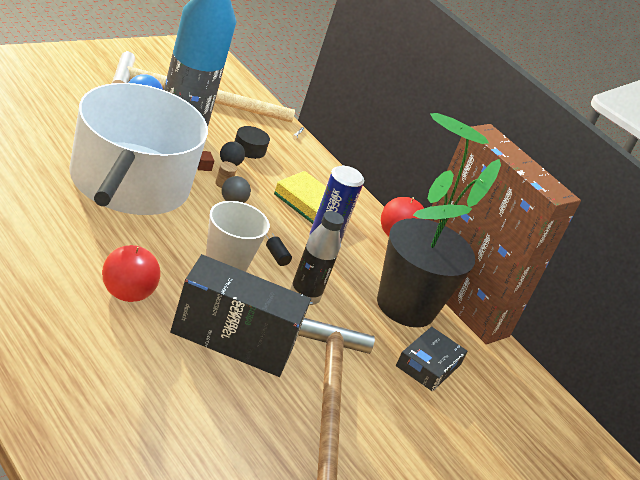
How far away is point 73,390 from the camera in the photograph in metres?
1.383

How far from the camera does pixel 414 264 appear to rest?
1598 mm

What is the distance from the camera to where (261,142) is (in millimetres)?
1922

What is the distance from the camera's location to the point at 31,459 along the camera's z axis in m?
1.280

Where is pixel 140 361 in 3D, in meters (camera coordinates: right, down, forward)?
(-0.236, 0.160, 1.457)

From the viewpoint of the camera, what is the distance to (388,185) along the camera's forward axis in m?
2.391

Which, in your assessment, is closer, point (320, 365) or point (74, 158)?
point (320, 365)

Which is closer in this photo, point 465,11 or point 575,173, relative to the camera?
point 575,173

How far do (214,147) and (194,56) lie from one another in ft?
0.634

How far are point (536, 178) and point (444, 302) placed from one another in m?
0.231

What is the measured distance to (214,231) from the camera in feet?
5.228

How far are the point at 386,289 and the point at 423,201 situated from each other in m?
0.676

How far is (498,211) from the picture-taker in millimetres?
1633

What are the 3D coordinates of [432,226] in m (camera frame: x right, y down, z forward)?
(0.172, -0.021, 1.693)

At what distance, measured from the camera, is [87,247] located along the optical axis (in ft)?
5.280

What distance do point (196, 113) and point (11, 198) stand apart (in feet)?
1.057

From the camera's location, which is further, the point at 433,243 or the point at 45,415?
the point at 433,243
